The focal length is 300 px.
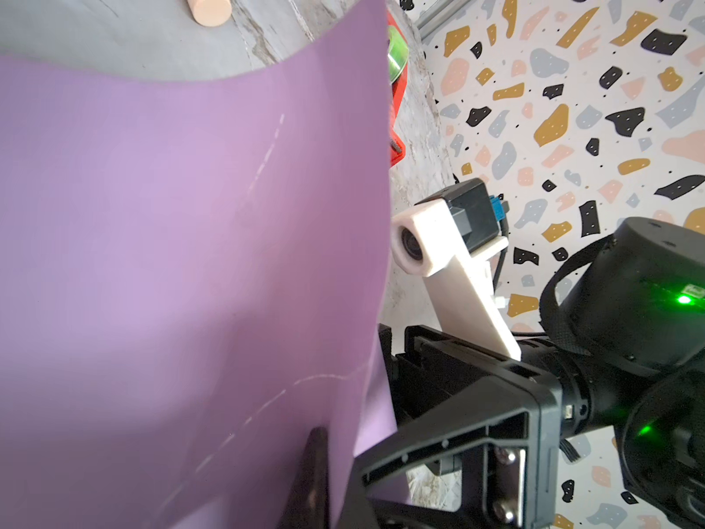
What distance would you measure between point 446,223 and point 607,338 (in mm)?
102

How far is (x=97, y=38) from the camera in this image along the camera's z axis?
14.4 cm

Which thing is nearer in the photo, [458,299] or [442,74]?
[458,299]

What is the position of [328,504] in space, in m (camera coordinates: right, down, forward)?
(-0.006, 0.051, 0.065)

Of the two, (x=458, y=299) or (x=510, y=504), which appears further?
(x=458, y=299)

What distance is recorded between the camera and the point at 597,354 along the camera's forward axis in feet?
0.538

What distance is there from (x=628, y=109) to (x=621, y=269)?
0.506m

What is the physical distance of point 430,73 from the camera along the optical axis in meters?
0.655

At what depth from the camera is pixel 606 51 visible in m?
0.510

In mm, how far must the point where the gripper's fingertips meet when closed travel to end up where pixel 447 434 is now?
43

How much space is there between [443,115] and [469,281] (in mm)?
592

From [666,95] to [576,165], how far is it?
4.79 inches

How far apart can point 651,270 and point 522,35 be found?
59.1 cm

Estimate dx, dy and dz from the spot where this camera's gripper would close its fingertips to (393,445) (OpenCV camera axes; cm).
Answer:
(2.2, 0.5, 1.4)

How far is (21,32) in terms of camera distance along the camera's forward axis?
0.393ft

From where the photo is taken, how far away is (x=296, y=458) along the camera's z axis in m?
0.092

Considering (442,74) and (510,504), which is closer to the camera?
(510,504)

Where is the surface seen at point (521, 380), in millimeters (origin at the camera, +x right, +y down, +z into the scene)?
(66, 43, 120)

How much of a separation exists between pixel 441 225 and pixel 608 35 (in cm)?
59.5

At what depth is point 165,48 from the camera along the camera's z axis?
0.172 metres

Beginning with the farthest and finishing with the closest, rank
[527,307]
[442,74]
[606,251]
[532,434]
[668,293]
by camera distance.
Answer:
1. [442,74]
2. [527,307]
3. [606,251]
4. [668,293]
5. [532,434]

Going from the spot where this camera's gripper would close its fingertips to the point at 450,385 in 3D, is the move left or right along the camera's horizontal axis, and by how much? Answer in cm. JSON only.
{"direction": "right", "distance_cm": 5.7}

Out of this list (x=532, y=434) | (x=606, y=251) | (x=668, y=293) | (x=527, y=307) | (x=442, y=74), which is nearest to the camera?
(x=532, y=434)

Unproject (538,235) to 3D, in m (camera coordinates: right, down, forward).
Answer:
(0.335, -0.047, 0.569)

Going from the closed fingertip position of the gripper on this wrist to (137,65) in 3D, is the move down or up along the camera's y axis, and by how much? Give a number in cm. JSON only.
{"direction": "up", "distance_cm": 15.5}

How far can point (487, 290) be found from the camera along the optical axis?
149mm

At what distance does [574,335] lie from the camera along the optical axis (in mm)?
173
